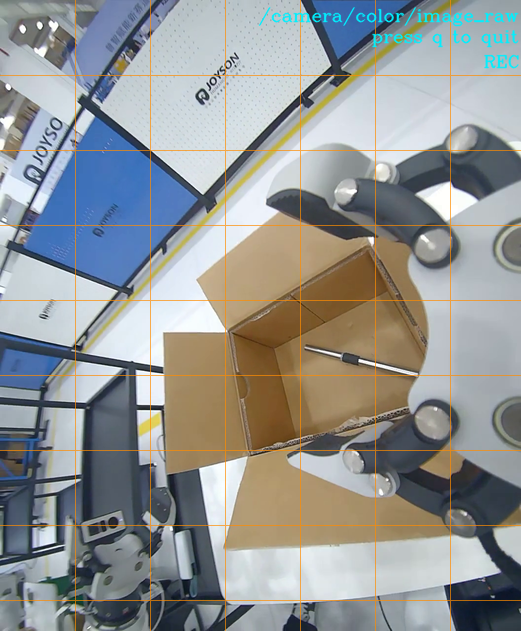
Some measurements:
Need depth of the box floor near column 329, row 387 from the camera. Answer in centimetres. 48 cm or so.
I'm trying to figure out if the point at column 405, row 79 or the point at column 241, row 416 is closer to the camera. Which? Should be the point at column 241, row 416.
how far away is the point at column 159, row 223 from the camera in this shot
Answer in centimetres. Somewhere near 228 cm.
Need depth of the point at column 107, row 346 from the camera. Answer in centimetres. Depth: 274 cm.
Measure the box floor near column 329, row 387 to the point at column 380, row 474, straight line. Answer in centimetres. I get 42 cm.
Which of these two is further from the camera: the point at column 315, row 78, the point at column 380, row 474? Farther: the point at column 315, row 78
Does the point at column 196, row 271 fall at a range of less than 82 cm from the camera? no
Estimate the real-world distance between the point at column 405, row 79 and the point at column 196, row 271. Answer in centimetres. roughly 193 cm
